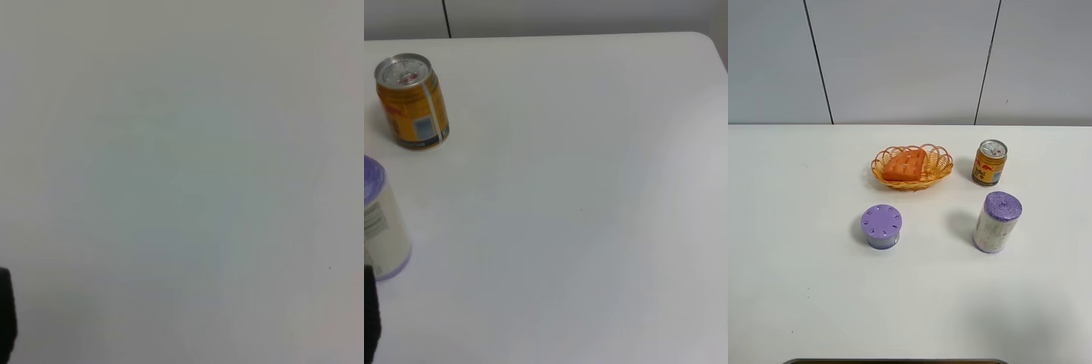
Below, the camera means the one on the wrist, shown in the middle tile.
[INFO] depth of the spot at pixel (619, 201): 45 cm
[INFO] less depth (the spot at pixel (558, 25) vs the orange drink can at (412, 101)): the orange drink can at (412, 101)
[INFO] the spot at pixel (485, 284) distance from lens: 39 cm
[INFO] the spot at pixel (569, 276) observed depth: 39 cm
[INFO] the spot at pixel (421, 61) camera distance: 46 cm
